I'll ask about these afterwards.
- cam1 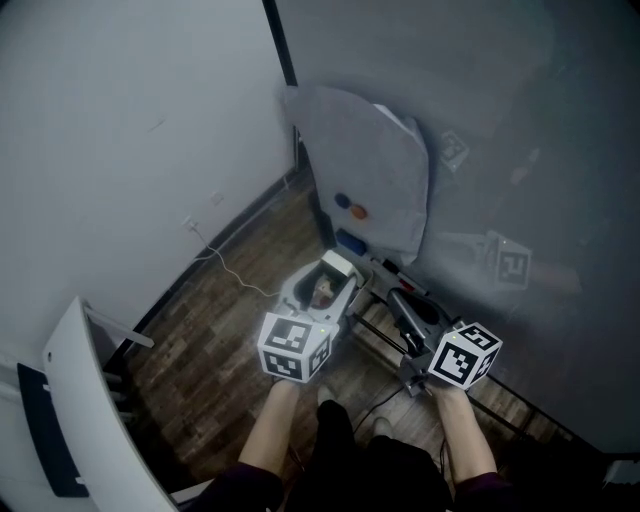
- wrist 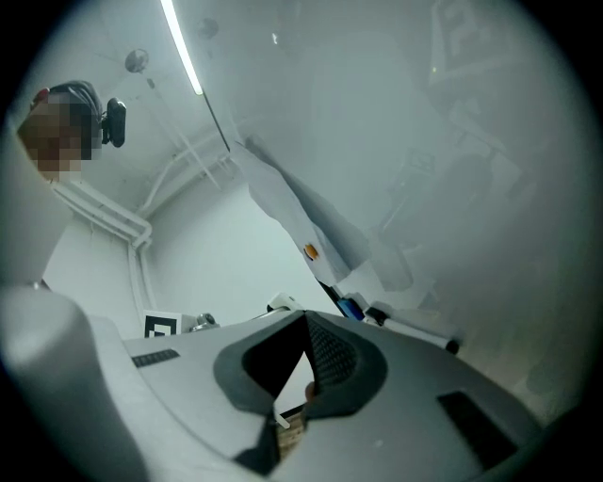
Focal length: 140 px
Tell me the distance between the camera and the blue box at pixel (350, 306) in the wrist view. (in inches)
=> Roughly 8.0 inches
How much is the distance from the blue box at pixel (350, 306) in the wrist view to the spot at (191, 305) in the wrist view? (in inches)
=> Roughly 73.7 inches
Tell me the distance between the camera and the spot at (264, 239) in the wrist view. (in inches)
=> Roughly 63.8 inches
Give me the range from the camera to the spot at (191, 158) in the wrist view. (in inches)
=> Roughly 65.6 inches
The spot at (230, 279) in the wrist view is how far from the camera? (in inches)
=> Roughly 57.0 inches
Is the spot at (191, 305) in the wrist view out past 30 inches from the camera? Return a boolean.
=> True
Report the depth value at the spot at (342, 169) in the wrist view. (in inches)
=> Roughly 2.6 inches
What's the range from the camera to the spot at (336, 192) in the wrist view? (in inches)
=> Roughly 3.3 inches
